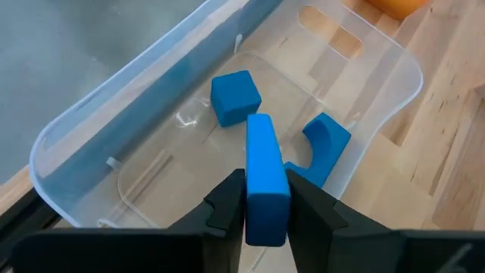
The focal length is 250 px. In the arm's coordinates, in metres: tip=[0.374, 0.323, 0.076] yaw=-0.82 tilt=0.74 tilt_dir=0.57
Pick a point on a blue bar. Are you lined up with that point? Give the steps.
Blue bar: at (264, 178)
Where the gripper would land, going straight down: (266, 181)
Gap right in the image ≈ -0.006 m
Gap up in the image ≈ -0.004 m
Image right, in the arm's axes = (cos(yaw), sin(yaw)) = (cos(-0.82), sin(-0.82)) = (0.682, -0.731)
Image up, in the arm's axes = (-sin(yaw), cos(yaw)) = (0.731, 0.682)
Move = gap right · image right + gap up · image up = -0.006 · (0.682, -0.731) + (-0.004) · (0.731, 0.682) = (-0.007, 0.002) m
Goal = tip + move = (0.374, 0.323) + (-0.007, 0.002) = (0.367, 0.325) m
Length of the move = √((-0.007)² + 0.002²) = 0.007 m
Lined up (within 0.02 m)? 0.007 < 0.02, so yes
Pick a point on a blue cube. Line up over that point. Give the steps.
Blue cube: at (236, 96)
Where the gripper would land, going straight down: (266, 181)
Gap right in the image ≈ -0.009 m
Gap up in the image ≈ 0.071 m
Image right, in the arm's axes = (cos(yaw), sin(yaw)) = (cos(-0.82), sin(-0.82)) = (0.682, -0.731)
Image up, in the arm's axes = (-sin(yaw), cos(yaw)) = (0.731, 0.682)
Move = gap right · image right + gap up · image up = -0.009 · (0.682, -0.731) + 0.071 · (0.731, 0.682) = (0.046, 0.055) m
Goal = tip + move = (0.374, 0.323) + (0.046, 0.055) = (0.420, 0.378) m
Length of the move = √(0.046² + 0.055²) = 0.072 m
Already lined up (within 0.02 m)? 0.072 ≥ 0.02, so no
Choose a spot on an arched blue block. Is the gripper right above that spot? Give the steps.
Arched blue block: at (322, 144)
Where the gripper would land, going straight down: (266, 181)
Gap right in the image ≈ 0.062 m
Gap up in the image ≈ 0.045 m
Image right, in the arm's axes = (cos(yaw), sin(yaw)) = (cos(-0.82), sin(-0.82)) = (0.682, -0.731)
Image up, in the arm's axes = (-sin(yaw), cos(yaw)) = (0.731, 0.682)
Move = gap right · image right + gap up · image up = 0.062 · (0.682, -0.731) + 0.045 · (0.731, 0.682) = (0.075, -0.015) m
Goal = tip + move = (0.374, 0.323) + (0.075, -0.015) = (0.449, 0.308) m
Length of the move = √(0.075² + (-0.015)²) = 0.076 m
Lined up (within 0.02 m)? 0.076 ≥ 0.02, so no
